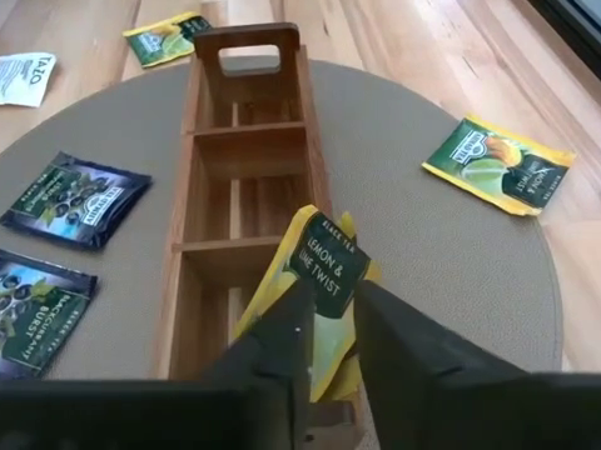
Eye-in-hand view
**Question:** Estimate depth: the surface at (402, 278). Measure in millimetres. Just the number.
**Answer:** 226

**Question:** Checking: how far is the surface at (458, 270) from the surface at (253, 34)? Measure in millimetres. Just the number.
**Answer:** 195

**Question:** Let me know the depth of the surface at (458, 270). Measure in millimetres. Just the number.
**Answer:** 227

**Question:** Which has the larger depth value, the surface at (253, 34) or the surface at (595, 359)?
**Answer:** surface at (253, 34)

**Question:** Please tell me the depth of the surface at (437, 299) as seen from the camera. Measure in millimetres. Just the number.
**Answer:** 218

**Question:** When you look at this picture and think about how far things are from the camera, which would you say is nearer, the surface at (256, 276) or the surface at (596, 108)?
**Answer:** surface at (256, 276)

**Question:** Based on this photo, what's the distance between the surface at (256, 276) and the surface at (437, 299)? Measure in millimetres. Just the number.
**Answer:** 98

